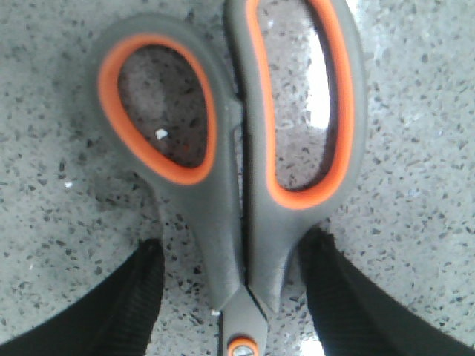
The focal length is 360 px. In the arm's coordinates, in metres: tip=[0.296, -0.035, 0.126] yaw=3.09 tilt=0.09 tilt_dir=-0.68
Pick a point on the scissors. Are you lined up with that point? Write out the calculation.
Scissors: at (279, 214)
Going straight down, the gripper lands at: (236, 267)
Offset right in the picture ≈ 0.012 m
Offset up in the picture ≈ 0.020 m
Picture right, in the arm's axes = (cos(yaw), sin(yaw)) = (cos(3.09), sin(3.09)) = (-0.999, 0.052)
Picture up, in the arm's axes = (-sin(yaw), cos(yaw)) = (-0.052, -0.999)
Move = offset right × picture right + offset up × picture up = 0.012 × (-0.999, 0.052) + 0.020 × (-0.052, -0.999) = (-0.013, -0.019) m
New position = tip + move = (0.296, -0.035) + (-0.013, -0.019) = (0.283, -0.054) m
Length of the move = √((-0.013)² + (-0.019)²) = 0.023 m
Lined up (within 0.02 m)? 0.023 ≥ 0.02, so no
